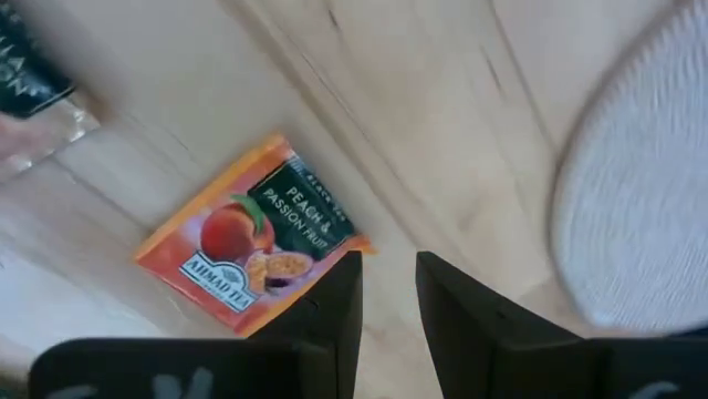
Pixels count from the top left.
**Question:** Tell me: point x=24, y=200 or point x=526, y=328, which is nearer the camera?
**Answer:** Point x=526, y=328

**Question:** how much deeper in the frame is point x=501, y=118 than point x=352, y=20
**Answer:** About 0.025 metres

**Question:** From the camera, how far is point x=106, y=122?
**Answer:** About 0.118 metres

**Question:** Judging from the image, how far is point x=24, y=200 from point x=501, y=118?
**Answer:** About 0.178 metres

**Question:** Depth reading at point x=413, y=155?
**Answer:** About 0.143 metres

